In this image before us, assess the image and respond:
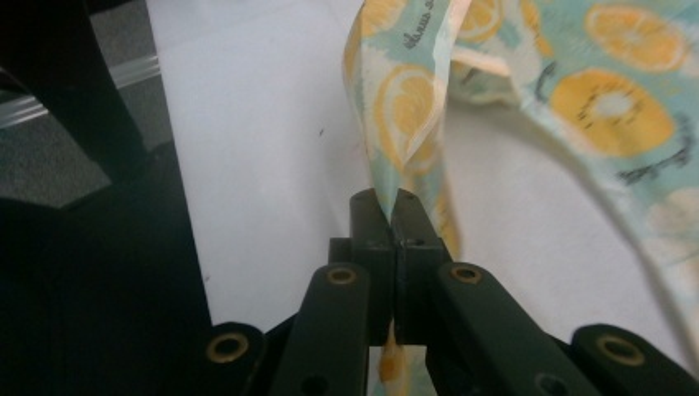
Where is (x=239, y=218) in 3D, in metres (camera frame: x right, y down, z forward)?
(-0.050, 0.010, 0.165)

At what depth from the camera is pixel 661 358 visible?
5.4cm

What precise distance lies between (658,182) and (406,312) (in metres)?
0.13

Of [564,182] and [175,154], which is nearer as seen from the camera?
[564,182]

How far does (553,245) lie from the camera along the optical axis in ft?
0.48

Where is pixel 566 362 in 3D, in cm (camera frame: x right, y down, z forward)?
(3.1, 2.3, 5.0)

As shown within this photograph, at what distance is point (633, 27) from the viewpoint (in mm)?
181

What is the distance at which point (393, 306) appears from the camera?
83 mm

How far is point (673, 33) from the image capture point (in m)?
0.18

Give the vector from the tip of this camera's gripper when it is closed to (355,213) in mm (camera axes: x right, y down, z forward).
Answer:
(-7, -2, -9)

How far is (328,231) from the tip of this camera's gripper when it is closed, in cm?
5.1

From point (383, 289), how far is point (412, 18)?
0.08 meters

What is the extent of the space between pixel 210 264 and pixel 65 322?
0.08 meters

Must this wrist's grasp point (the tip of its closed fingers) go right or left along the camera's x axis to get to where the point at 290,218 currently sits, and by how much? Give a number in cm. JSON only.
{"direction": "left", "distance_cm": 3.5}

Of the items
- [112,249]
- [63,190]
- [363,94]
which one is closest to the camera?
[363,94]

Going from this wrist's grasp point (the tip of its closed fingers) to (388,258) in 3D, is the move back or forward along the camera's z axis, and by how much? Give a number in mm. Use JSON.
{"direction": "back", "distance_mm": 30}

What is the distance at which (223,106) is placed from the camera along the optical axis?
7.65 inches

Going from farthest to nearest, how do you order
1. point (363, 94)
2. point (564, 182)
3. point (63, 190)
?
point (63, 190) → point (564, 182) → point (363, 94)

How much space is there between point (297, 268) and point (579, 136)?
136 mm

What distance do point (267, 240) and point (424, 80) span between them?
95 mm

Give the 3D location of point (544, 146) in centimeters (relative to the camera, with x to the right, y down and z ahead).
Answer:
(9.2, -2.4, 16.7)

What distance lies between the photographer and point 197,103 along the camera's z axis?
197 millimetres

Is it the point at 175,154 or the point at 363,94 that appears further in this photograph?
the point at 175,154

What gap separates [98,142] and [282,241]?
0.36 meters

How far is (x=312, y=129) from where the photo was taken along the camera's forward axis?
0.602 feet

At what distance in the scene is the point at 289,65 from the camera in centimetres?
20.3
